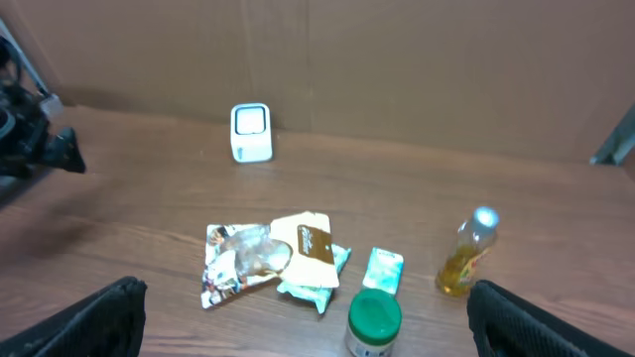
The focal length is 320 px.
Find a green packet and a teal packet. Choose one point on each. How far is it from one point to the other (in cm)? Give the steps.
Green packet: at (314, 294), depth ≈ 47.4 cm
Teal packet: at (382, 277), depth ≈ 49.9 cm
Offset across the image ≈ 10.8 cm
Depth offset = 49.9 - 47.4 = 2.5 cm
Total distance = sqrt(offset across the image^2 + depth offset^2) = sqrt(10.8^2 + 2.5^2) = 11.1 cm
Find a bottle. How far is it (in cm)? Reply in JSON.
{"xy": [477, 231], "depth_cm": 41.3}
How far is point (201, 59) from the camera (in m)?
0.78
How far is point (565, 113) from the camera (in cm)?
66.8
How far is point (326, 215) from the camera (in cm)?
63.1
